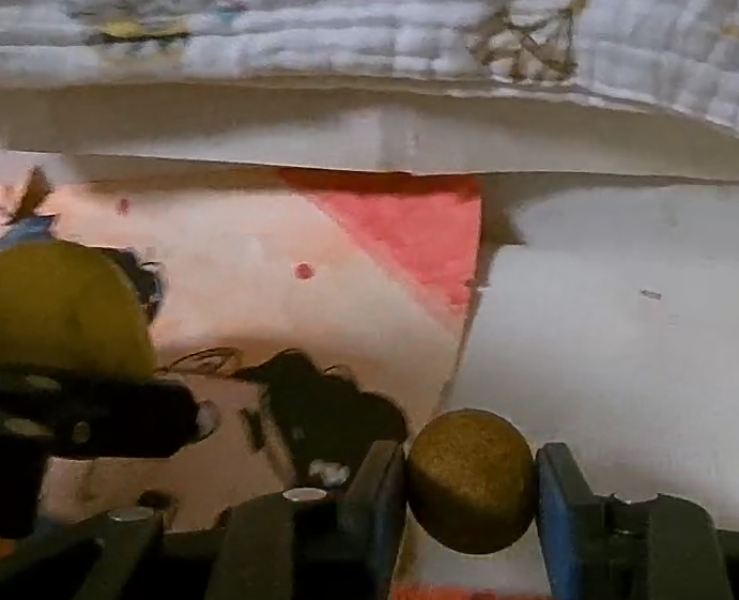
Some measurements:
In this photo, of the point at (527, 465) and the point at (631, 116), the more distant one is the point at (631, 116).
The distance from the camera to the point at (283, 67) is 9.4 inches.
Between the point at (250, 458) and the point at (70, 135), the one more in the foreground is the point at (250, 458).
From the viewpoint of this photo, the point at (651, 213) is 10.3 inches away.
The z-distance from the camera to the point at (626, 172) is 10.0 inches.
